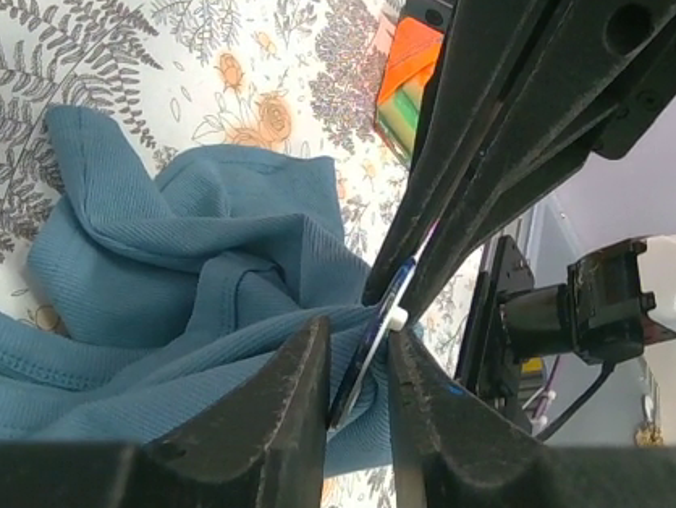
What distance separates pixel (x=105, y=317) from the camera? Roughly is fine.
25 cm
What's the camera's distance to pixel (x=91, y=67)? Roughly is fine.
29 cm
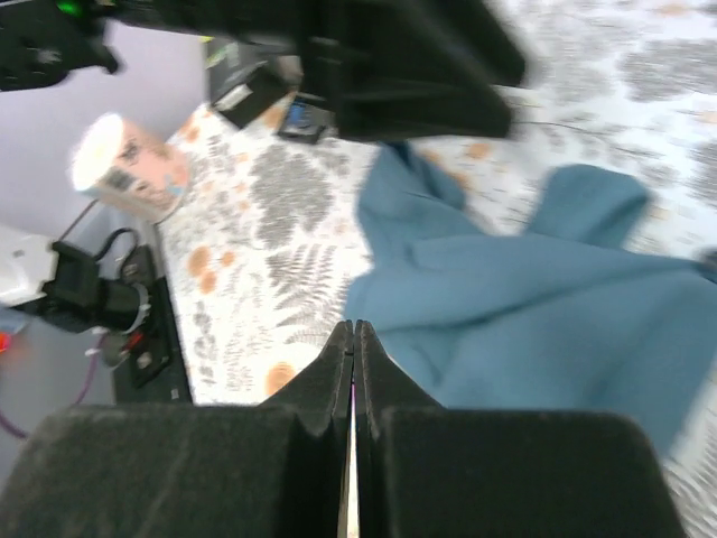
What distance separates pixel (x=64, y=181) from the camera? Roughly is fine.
72 cm
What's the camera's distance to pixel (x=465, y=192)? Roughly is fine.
37 cm
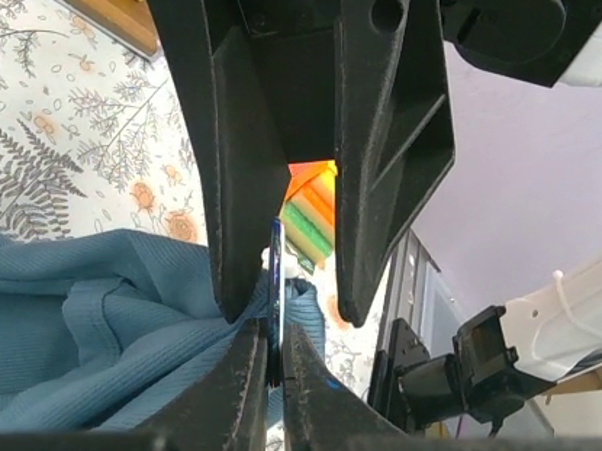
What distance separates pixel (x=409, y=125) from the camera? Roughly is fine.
17 cm
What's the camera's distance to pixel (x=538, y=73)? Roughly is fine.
27 cm
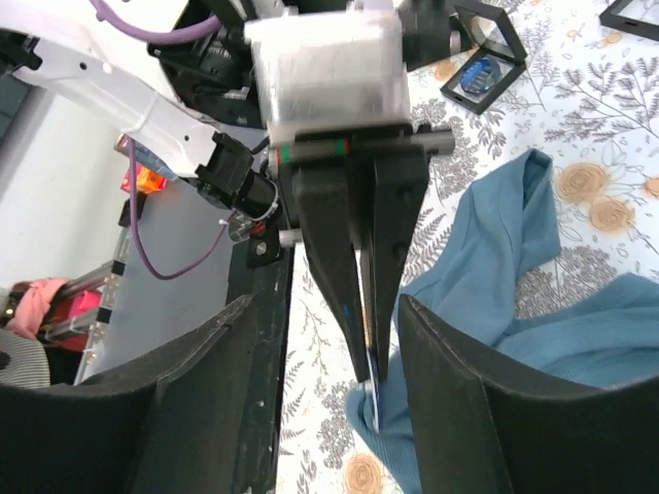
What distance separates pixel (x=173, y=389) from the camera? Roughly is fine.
7 cm
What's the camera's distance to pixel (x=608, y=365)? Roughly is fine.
27 cm
